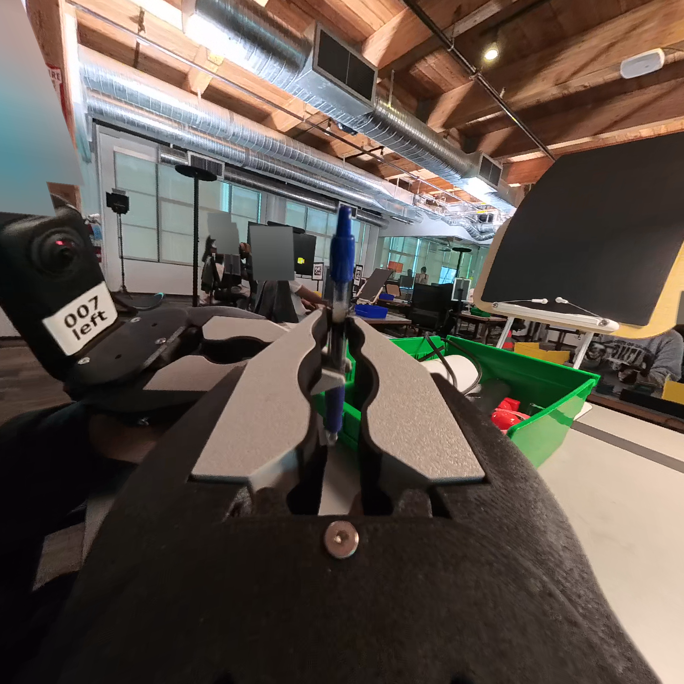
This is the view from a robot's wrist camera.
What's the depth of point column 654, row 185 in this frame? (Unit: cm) 51.0 cm
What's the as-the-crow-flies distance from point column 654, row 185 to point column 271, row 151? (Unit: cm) 511.3 cm
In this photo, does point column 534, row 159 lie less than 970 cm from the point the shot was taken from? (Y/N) Y
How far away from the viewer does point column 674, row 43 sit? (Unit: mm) 2166 mm
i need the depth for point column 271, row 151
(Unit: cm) 450.9 cm
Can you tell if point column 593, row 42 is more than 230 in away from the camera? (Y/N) N
